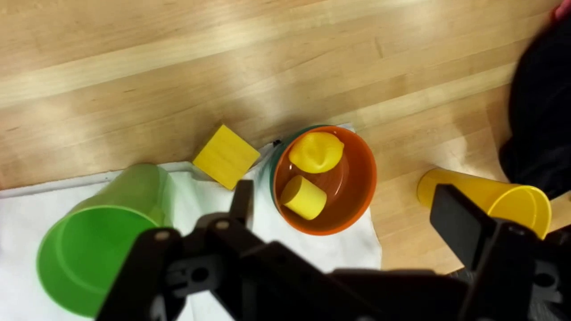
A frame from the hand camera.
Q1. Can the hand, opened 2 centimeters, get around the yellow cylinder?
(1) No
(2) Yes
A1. 1

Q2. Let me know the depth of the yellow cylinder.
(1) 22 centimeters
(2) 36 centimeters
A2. 2

